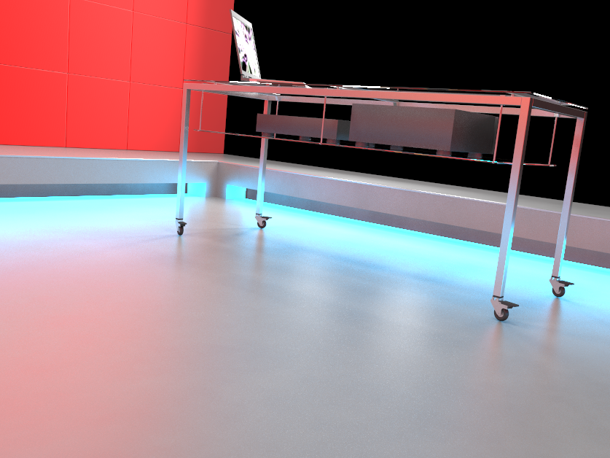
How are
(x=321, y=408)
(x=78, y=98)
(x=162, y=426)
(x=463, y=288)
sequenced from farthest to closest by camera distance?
1. (x=78, y=98)
2. (x=463, y=288)
3. (x=321, y=408)
4. (x=162, y=426)

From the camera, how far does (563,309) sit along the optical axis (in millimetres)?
2212

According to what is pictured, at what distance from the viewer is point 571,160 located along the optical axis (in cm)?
233

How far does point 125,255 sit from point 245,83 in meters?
0.85

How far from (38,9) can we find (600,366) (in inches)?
155

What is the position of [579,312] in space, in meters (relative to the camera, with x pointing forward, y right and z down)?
(2.19, 0.93, 0.28)

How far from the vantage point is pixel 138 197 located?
414 cm

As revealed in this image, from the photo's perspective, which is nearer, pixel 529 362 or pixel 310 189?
pixel 529 362

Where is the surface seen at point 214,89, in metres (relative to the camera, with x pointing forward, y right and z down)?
(2.73, -0.38, -0.59)

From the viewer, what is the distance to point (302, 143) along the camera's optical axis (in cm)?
505

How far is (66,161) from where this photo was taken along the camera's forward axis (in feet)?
11.9

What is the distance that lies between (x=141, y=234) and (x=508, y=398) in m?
1.92

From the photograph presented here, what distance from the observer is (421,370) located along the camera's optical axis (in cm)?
149

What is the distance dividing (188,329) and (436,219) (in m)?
2.11

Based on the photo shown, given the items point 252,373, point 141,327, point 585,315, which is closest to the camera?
point 252,373

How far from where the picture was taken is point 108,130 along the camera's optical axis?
15.5ft

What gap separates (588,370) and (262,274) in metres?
1.13

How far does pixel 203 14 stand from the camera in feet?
17.1

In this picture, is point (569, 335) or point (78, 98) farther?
point (78, 98)

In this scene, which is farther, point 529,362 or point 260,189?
point 260,189

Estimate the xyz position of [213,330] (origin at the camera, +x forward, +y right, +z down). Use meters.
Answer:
(1.64, -0.23, 0.26)

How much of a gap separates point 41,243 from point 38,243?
0.02 m

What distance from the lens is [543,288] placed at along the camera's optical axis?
8.28ft
